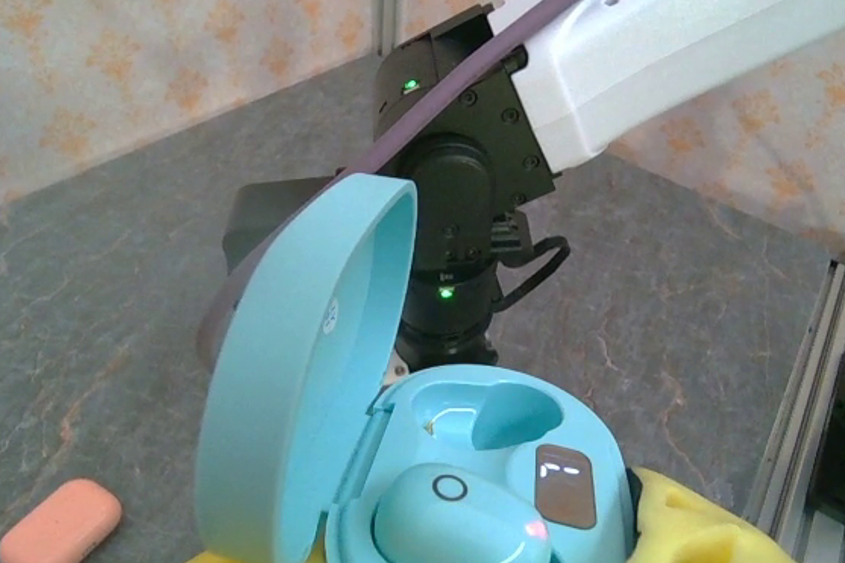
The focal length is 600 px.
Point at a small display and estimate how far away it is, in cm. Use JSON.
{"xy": [563, 472], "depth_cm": 8.4}
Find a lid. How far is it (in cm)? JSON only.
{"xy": [308, 345], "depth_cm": 5.1}
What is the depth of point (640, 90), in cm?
22.3
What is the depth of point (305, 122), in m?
0.750
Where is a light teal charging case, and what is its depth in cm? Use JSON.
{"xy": [328, 428], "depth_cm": 8.2}
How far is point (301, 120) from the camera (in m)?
0.752
